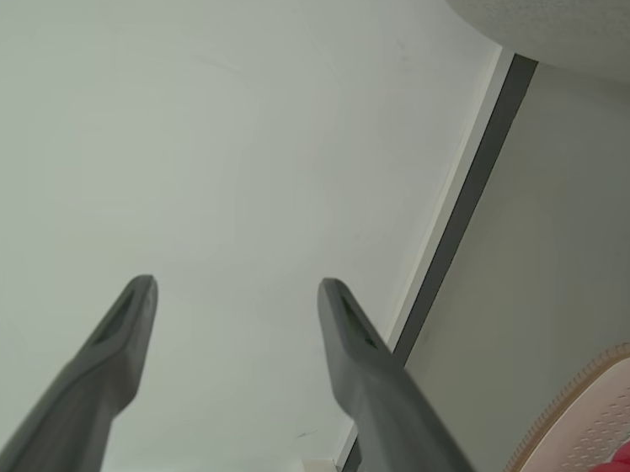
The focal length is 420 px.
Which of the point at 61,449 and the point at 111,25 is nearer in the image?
the point at 61,449

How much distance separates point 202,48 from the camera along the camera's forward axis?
0.55m

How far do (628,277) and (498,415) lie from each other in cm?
29.3

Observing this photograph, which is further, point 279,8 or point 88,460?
point 279,8

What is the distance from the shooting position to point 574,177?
607 millimetres

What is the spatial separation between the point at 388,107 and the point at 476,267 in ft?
1.05

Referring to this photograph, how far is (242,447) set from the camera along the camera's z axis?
38.08 inches

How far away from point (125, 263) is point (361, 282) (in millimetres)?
431

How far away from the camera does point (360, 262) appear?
2.549 ft

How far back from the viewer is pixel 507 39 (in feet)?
1.13

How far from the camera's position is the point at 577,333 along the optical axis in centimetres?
57.4

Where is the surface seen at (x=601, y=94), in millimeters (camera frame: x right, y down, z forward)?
(354, -175, 579)

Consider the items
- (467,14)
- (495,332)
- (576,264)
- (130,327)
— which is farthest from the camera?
(495,332)

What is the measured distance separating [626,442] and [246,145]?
55.8 cm

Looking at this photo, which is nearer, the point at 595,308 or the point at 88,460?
the point at 88,460

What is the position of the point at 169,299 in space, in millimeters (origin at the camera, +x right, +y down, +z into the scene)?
(-263, 116, 716)

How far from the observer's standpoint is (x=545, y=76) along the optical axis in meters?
0.66

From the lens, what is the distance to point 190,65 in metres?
0.55

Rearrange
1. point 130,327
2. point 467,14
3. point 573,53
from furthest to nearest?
point 467,14 > point 573,53 > point 130,327

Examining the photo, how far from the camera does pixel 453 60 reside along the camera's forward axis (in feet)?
2.11

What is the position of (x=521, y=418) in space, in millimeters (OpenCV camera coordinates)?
(301, 269, 637)

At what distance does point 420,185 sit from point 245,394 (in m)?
0.56

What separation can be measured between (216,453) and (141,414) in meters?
0.23
